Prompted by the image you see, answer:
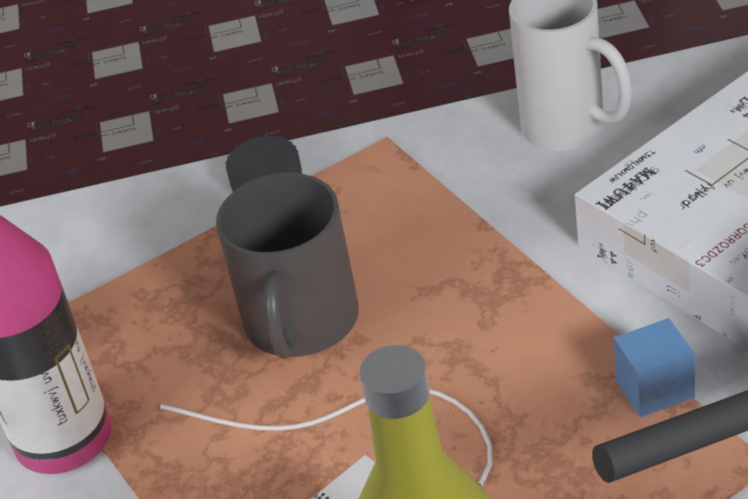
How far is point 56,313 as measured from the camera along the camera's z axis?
1072 mm

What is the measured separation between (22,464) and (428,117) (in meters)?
0.447

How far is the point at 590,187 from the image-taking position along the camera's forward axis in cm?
121.1

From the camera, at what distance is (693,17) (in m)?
2.708

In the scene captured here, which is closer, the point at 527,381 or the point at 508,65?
the point at 527,381

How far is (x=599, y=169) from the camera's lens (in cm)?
130.4

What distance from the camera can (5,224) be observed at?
104.1 cm

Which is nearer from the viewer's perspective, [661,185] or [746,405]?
[746,405]

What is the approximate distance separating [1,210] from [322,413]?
14.72 inches

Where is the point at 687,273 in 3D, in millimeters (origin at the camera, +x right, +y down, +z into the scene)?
(215, 16, 1150)

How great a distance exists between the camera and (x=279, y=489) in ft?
3.635

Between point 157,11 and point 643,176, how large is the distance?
1.857 metres

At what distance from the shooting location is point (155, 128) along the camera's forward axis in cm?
269.0

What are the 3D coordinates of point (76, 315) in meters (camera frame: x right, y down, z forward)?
(-0.223, 0.049, 1.260)

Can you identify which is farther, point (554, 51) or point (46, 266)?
point (554, 51)

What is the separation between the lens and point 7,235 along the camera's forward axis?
3.406 feet

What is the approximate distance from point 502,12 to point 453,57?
0.459 ft
